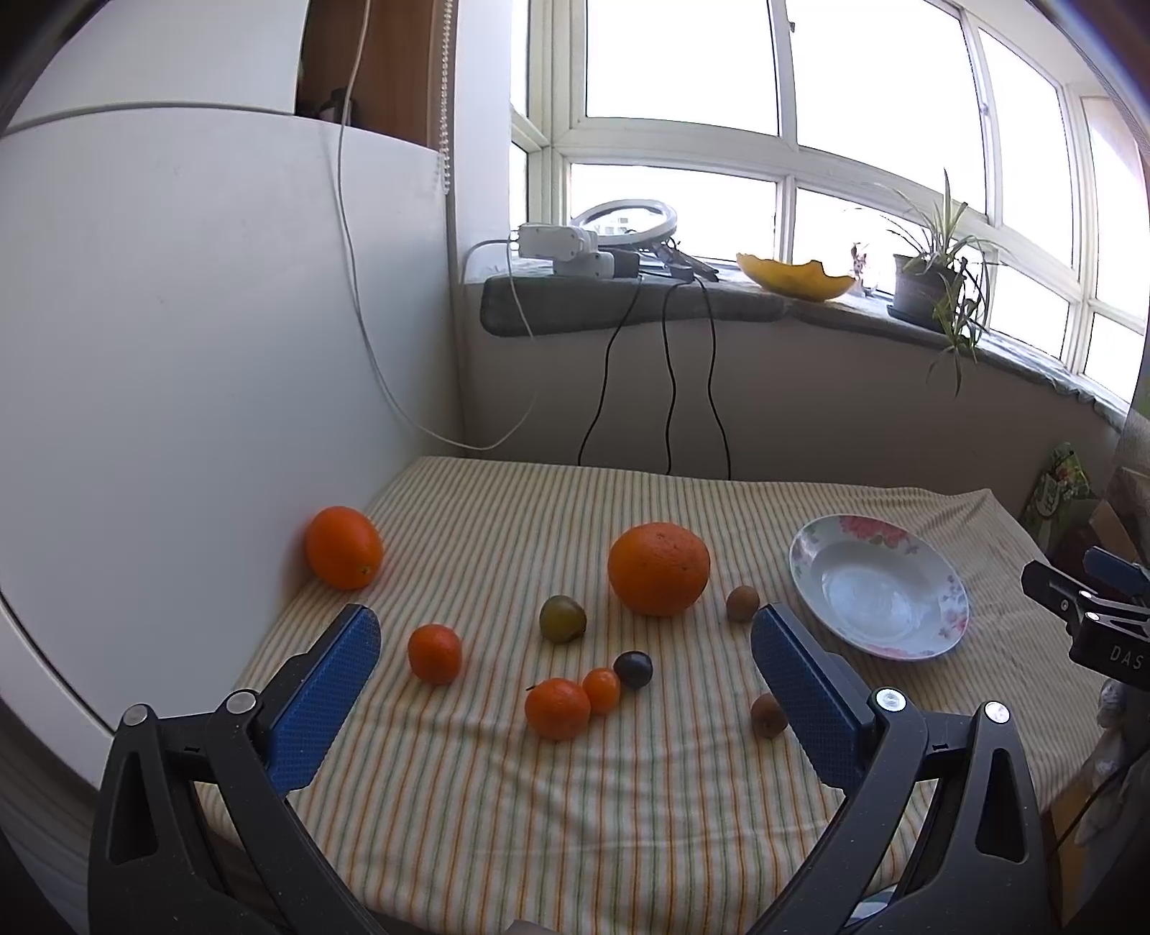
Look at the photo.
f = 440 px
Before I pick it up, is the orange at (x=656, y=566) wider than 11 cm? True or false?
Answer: false
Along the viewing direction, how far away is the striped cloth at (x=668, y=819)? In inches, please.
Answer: 6.8 in
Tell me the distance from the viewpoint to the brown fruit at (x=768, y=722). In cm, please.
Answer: 20.6 cm
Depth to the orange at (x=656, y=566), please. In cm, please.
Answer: 28.3 cm
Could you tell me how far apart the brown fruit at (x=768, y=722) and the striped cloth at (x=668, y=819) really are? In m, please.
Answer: 0.080 m
